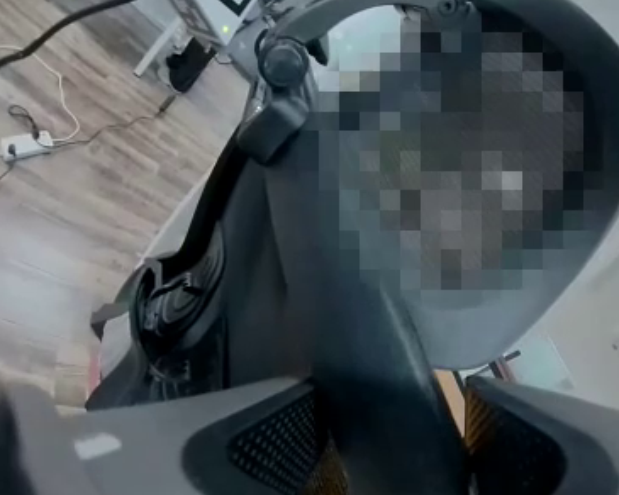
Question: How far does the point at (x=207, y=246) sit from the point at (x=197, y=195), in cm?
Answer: 35.8 cm

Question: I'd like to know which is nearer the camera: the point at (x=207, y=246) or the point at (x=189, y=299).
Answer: The point at (x=189, y=299)

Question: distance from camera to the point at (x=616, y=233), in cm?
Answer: 197.2 cm

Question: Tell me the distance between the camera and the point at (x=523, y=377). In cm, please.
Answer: 439.1 cm

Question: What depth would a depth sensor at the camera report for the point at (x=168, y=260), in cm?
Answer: 55.1 cm

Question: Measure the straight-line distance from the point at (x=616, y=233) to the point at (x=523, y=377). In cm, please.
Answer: 438.2 cm

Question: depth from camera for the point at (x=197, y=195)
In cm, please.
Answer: 78.8 cm

